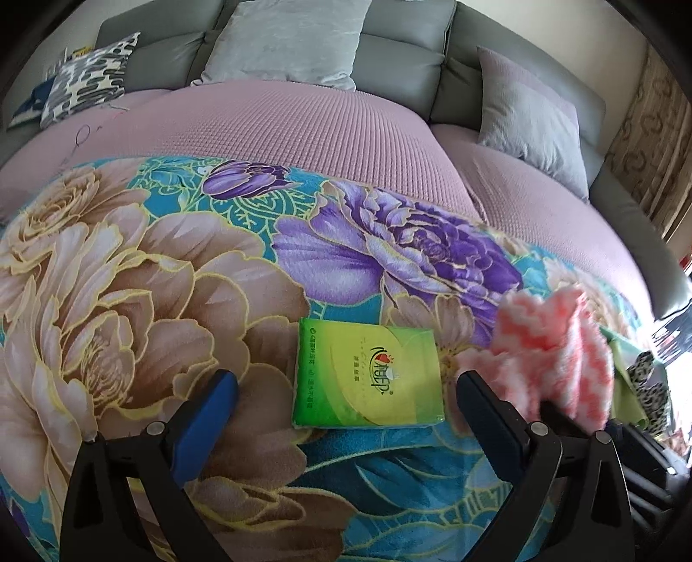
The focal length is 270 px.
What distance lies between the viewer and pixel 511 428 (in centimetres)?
6.4

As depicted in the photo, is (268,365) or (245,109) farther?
(245,109)

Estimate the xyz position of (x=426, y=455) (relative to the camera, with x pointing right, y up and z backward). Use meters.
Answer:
(0.038, -0.074, -0.104)

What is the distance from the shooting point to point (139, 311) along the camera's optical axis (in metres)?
0.110

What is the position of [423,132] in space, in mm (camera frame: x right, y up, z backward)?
(142, 298, -398)

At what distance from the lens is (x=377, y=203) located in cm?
20.6

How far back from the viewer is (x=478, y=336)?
148mm

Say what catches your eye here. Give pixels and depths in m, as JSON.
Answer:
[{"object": "green tissue pack", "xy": [368, 376], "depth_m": 0.101}]

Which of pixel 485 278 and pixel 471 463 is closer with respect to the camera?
pixel 471 463

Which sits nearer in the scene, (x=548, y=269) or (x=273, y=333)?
(x=273, y=333)

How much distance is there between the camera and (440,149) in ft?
1.224

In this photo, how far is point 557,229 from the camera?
31.2 centimetres

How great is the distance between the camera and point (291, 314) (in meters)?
0.133

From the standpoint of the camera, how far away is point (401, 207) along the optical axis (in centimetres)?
21.3

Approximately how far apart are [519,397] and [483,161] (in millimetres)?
474

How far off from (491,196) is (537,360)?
0.327 m

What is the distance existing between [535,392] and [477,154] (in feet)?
1.630

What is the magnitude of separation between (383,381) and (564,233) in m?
0.423
